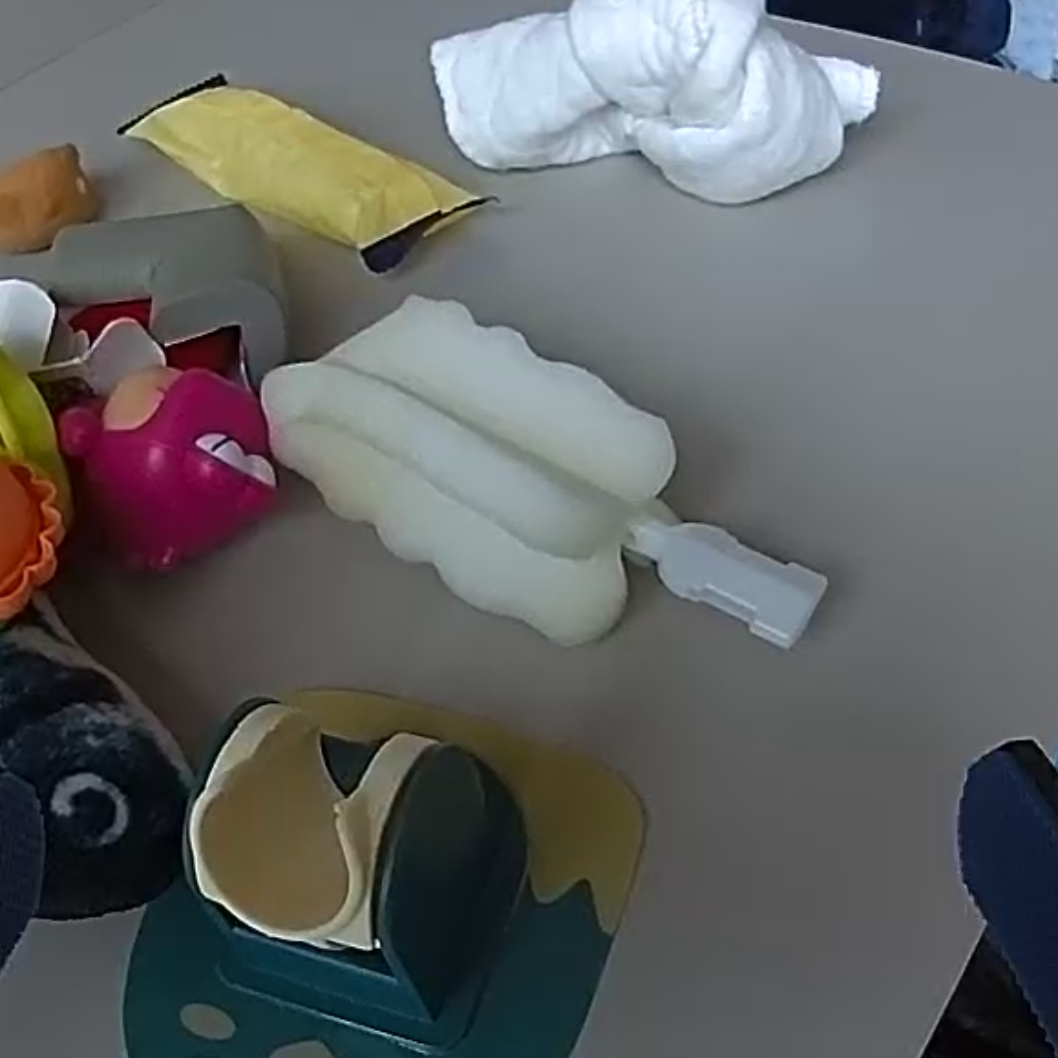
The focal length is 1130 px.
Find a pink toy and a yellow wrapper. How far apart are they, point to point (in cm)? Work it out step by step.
Pink toy: pixel (178, 446), depth ≈ 21.7 cm
Yellow wrapper: pixel (258, 148), depth ≈ 34.3 cm
Difference in the image plane ≈ 9.6 cm
Depth difference = 34.3 - 21.7 = 12.6 cm
Total distance = √(difference in the image plane² + depth difference²) = √(9.6² + 12.6²) = 15.8 cm
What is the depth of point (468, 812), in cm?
16.1
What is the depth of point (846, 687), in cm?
20.4
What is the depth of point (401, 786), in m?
0.14
